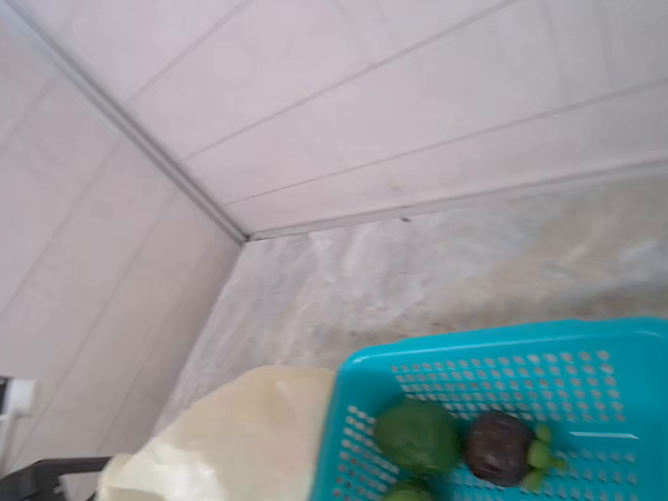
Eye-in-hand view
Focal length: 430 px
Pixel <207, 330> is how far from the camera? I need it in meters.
0.820 meters
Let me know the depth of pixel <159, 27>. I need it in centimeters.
59.7 centimeters
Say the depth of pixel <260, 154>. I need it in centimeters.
71.1 centimeters
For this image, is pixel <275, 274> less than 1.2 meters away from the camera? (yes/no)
Yes
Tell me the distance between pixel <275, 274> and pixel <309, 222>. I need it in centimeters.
10.9 centimeters
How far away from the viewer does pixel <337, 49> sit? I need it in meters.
0.527 meters
